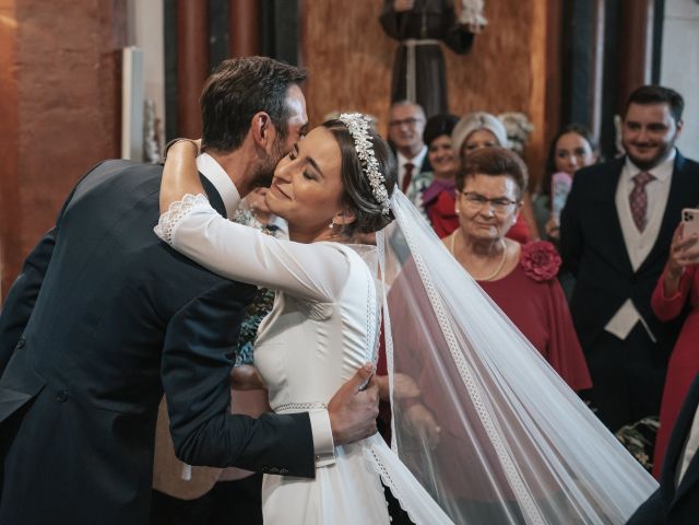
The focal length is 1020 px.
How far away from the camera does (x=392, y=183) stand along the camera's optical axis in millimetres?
2348

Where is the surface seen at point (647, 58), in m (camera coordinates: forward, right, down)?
(6.48, 1.89, -1.29)

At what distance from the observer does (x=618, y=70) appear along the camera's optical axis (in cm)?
662

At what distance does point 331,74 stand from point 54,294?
5075 mm

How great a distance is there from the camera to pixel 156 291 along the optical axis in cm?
206

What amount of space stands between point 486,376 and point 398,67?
4413mm

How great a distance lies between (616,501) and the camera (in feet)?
7.93

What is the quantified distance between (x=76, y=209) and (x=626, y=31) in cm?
513

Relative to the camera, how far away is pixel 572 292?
4590 mm

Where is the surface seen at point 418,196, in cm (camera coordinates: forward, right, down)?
(521, 35, -34)

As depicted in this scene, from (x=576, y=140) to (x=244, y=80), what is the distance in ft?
12.2

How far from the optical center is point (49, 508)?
2.15 metres

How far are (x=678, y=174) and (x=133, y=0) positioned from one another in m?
3.15

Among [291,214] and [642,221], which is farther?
[642,221]

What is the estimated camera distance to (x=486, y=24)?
693 centimetres

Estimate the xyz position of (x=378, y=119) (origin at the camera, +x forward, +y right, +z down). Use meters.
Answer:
(7.19, 0.20, -1.00)

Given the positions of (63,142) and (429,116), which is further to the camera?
(429,116)

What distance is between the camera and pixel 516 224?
14.1 ft

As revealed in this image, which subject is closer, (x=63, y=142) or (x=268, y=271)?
(x=268, y=271)

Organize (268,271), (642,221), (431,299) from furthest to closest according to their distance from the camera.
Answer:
(642,221)
(431,299)
(268,271)

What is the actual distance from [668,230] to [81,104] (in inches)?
106

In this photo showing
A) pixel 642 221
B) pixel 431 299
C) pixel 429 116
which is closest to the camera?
pixel 431 299

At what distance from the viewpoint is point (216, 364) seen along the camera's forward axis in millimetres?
2074
